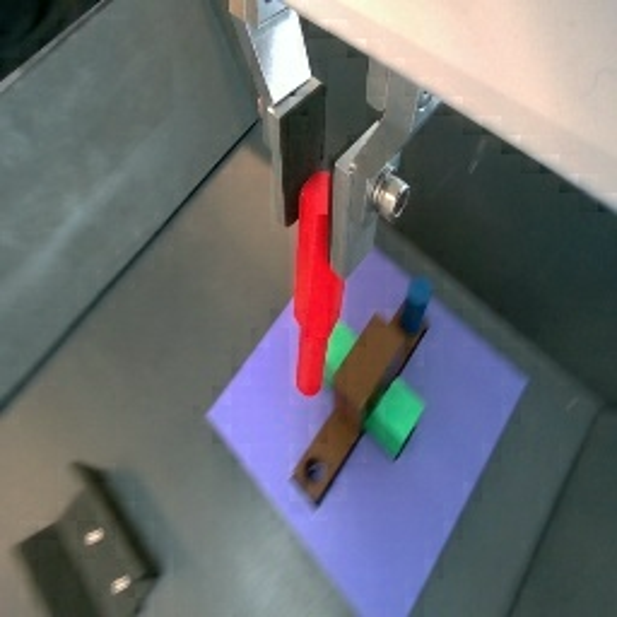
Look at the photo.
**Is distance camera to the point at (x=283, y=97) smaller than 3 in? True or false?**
false

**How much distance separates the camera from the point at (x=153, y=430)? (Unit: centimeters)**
It's 44.3 cm away.

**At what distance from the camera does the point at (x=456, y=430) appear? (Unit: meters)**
The depth is 0.361 m.

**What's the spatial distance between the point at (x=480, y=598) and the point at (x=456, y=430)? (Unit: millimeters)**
Roughly 124 mm.

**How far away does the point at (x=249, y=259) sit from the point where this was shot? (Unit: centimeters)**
Somewhere near 51.2 cm.

